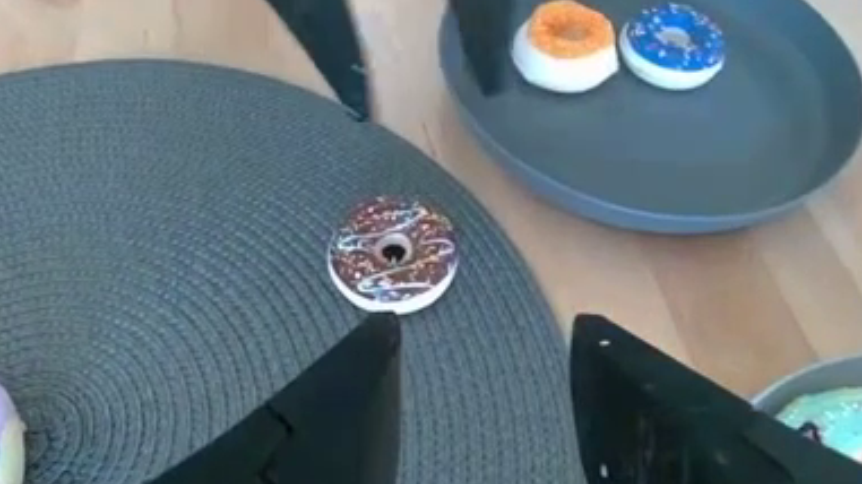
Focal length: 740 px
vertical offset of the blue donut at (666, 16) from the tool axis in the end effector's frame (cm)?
3.2 up
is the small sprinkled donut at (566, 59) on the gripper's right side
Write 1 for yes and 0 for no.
1
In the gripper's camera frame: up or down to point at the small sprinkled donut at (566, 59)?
up
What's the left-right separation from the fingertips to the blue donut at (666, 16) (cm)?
10.6 to the right
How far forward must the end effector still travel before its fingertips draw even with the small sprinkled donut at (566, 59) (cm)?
24.2
